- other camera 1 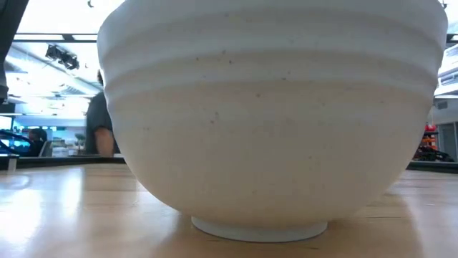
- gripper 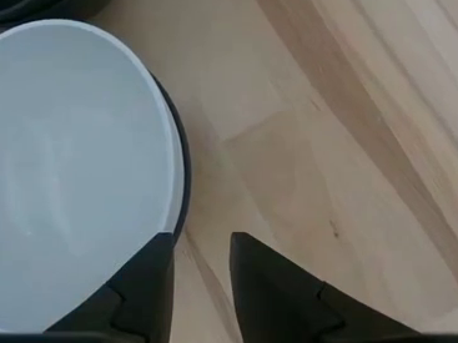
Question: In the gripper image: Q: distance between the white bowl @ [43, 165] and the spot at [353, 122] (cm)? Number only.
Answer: 19.6

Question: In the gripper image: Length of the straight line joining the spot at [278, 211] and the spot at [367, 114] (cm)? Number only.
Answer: 8.0

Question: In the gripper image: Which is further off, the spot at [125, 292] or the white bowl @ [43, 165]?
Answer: white bowl @ [43, 165]

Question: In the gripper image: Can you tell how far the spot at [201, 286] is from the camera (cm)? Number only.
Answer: 25.9

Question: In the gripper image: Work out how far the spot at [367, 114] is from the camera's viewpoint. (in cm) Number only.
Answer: 26.2

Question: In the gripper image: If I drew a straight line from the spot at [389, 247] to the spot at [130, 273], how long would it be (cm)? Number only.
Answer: 21.3

